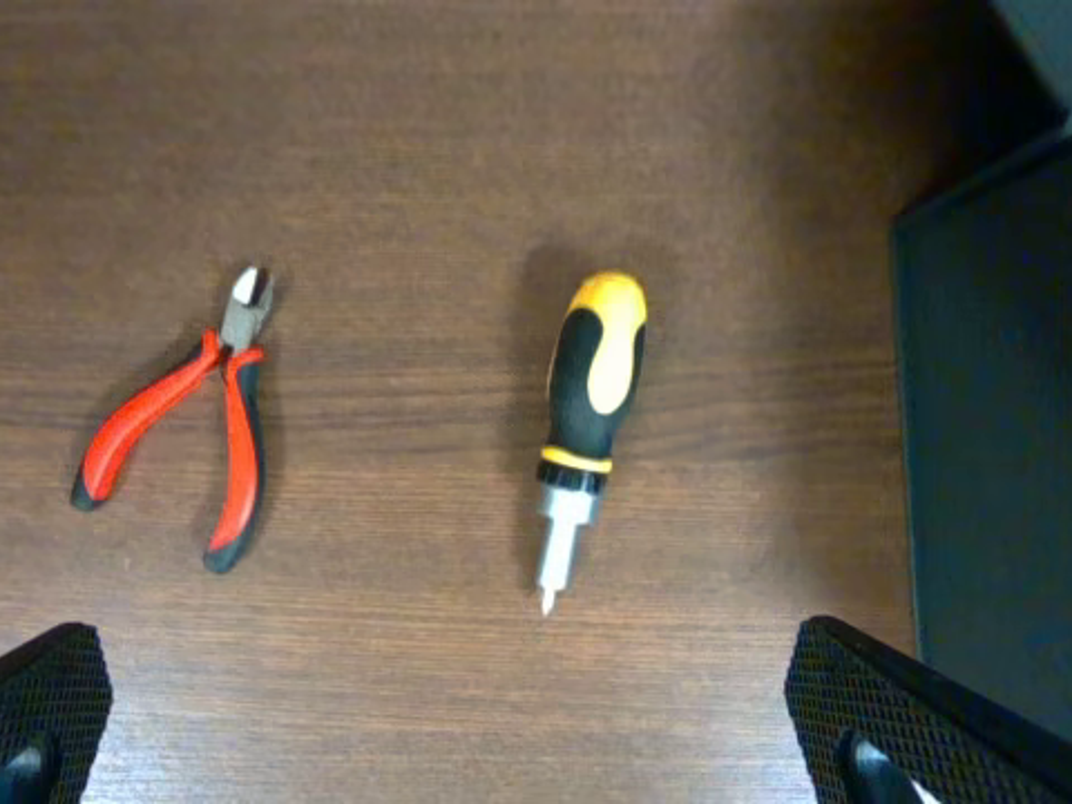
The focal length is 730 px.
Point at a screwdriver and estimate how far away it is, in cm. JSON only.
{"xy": [597, 356], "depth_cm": 23.8}
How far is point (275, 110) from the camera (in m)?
0.278
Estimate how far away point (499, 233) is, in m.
0.272
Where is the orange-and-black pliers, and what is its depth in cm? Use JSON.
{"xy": [224, 349], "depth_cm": 26.7}
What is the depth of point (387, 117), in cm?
27.6
